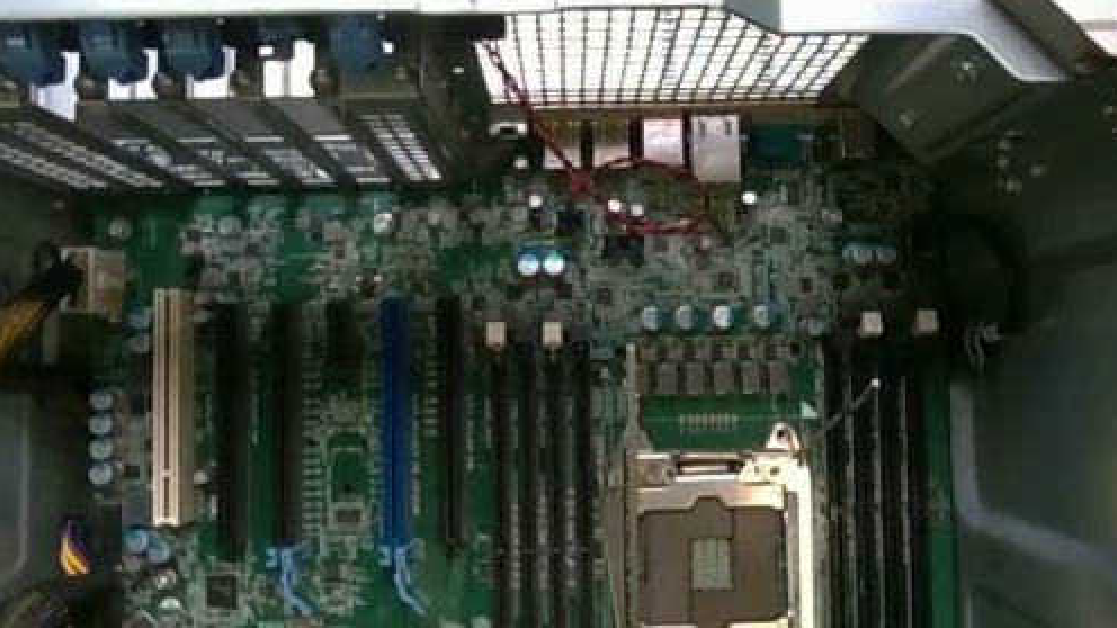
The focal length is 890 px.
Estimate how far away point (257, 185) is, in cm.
33.6
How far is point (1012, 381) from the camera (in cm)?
29.6
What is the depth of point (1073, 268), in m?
0.251
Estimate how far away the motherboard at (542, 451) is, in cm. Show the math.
Real size ~ 32.1 cm
Opposite edges: (91, 480), (945, 427)
Size in pixels = sqrt((945 - 91)**2 + (480 - 427)**2) = 856 px
Depth = focal length * real size / size in pixels = 890 * 32.1 / 856 = 33.4 cm
